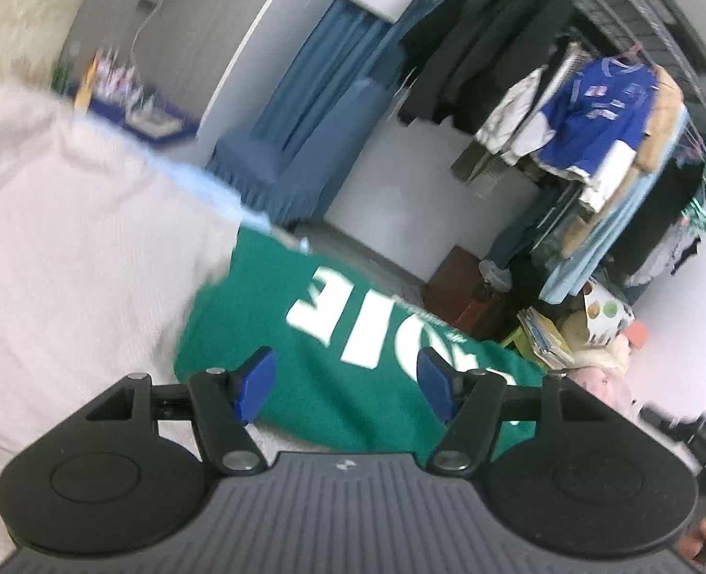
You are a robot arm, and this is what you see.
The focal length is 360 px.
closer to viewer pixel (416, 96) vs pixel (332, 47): Pixel (416, 96).
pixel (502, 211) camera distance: 2.1 m.
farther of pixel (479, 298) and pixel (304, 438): Pixel (479, 298).
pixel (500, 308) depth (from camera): 1.7 m.
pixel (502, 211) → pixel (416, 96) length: 1.2 m.
